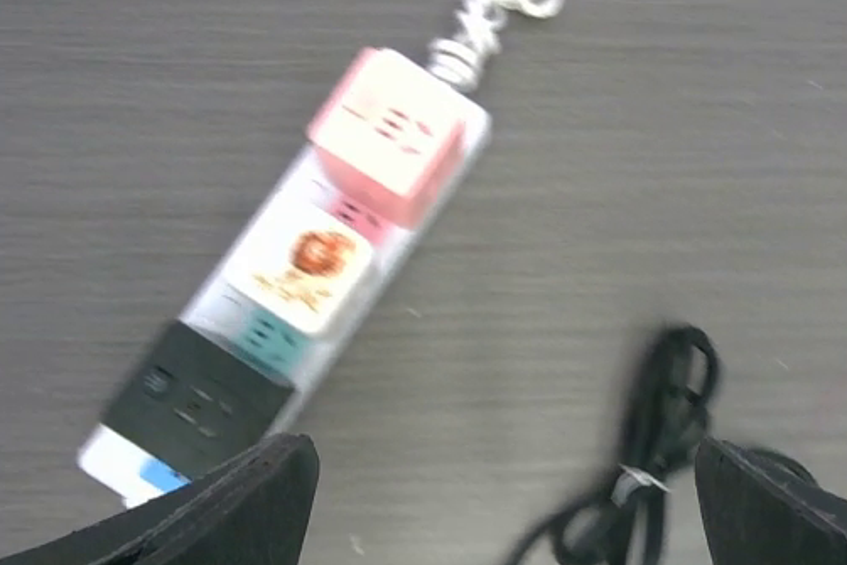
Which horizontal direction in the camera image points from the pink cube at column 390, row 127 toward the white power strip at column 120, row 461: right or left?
left

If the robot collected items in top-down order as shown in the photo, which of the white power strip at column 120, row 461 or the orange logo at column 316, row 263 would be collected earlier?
the orange logo

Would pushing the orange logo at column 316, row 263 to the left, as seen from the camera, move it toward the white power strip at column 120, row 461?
yes

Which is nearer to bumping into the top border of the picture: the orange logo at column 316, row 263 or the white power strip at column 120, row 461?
the orange logo

